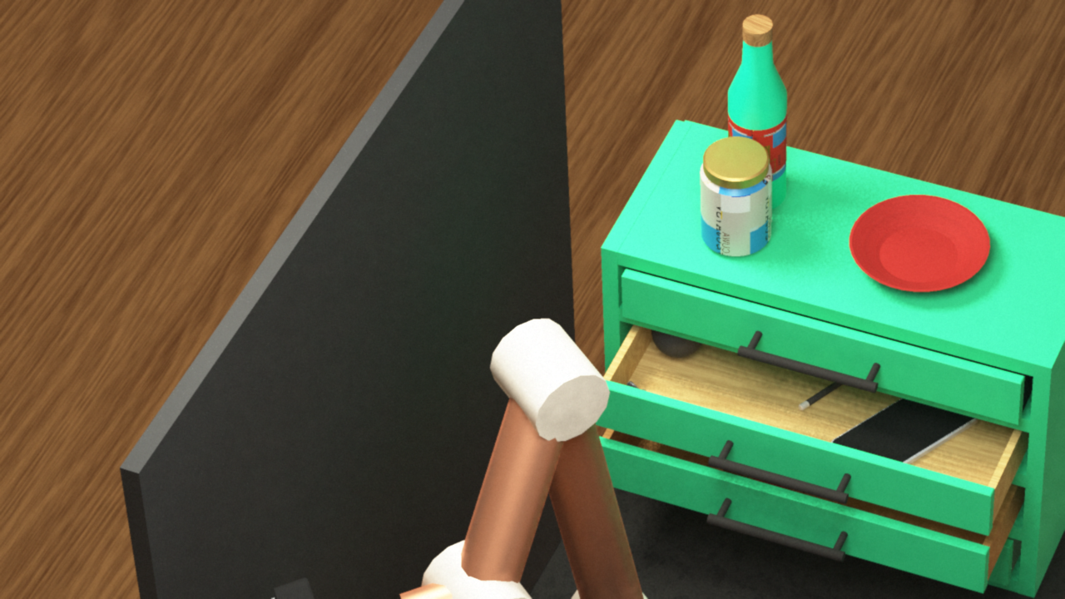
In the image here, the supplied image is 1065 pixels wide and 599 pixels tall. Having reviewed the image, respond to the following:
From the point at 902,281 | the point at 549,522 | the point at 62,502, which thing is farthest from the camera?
the point at 62,502

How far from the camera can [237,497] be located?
404.8 cm

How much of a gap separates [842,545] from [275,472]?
0.59m

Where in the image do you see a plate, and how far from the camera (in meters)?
[919, 243], 4.209 meters

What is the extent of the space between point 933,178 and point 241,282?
1049mm

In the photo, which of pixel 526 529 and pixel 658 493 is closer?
pixel 526 529

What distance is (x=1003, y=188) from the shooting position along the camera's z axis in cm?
615.1

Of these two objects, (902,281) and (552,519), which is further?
(552,519)

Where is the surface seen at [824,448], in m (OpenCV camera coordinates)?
(0.296, 0.150, 4.154)

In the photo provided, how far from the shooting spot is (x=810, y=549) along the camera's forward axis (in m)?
4.20

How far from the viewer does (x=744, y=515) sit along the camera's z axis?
13.989 feet

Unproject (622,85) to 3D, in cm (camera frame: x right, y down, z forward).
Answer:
(13.9, -33.1, 634.7)

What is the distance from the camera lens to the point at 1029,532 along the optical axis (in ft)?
13.96

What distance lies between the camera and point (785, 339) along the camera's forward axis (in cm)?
419.0

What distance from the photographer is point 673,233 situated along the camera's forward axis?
4.24 meters

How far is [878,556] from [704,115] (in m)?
2.14

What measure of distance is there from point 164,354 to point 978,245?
2.04m

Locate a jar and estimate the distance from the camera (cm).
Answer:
[735,196], 414.4 cm

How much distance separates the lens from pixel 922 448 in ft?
13.84
